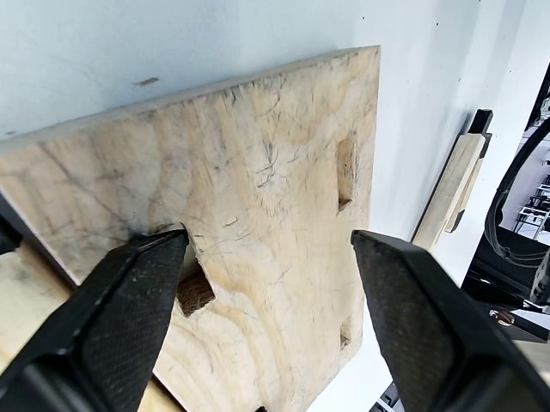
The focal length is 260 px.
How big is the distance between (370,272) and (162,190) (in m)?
0.072

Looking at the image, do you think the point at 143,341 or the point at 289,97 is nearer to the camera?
the point at 143,341

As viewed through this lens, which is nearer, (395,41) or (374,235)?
(374,235)

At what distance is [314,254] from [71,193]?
4.33 inches

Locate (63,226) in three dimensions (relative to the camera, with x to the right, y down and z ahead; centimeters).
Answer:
(-5.6, 0.1, 7.0)

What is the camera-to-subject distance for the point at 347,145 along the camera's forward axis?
5.12 inches

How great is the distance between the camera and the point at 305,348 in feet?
0.587

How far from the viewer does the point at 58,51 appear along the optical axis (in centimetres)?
6.8

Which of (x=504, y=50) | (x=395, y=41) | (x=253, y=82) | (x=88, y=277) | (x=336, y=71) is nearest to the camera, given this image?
(x=88, y=277)

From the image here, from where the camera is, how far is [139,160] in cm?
7.6

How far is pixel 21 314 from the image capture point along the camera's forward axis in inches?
3.06

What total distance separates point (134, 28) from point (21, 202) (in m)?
0.058

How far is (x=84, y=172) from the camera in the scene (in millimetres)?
69

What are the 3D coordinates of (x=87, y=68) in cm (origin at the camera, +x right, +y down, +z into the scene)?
(-5.2, -4.4, 7.3)

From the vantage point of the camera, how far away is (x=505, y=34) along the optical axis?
27.4 cm

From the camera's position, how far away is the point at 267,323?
0.140m

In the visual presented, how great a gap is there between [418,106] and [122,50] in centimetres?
20.8

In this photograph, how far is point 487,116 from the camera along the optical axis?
258 mm

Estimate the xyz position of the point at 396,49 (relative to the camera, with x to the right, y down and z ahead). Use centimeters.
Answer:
(7.6, -10.6, 16.0)

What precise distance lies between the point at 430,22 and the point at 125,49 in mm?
199

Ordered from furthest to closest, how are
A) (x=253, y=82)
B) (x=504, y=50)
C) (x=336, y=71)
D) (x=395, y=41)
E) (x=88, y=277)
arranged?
(x=504, y=50) → (x=395, y=41) → (x=336, y=71) → (x=253, y=82) → (x=88, y=277)

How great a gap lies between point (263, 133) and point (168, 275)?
0.194 feet

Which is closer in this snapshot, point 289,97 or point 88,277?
point 88,277
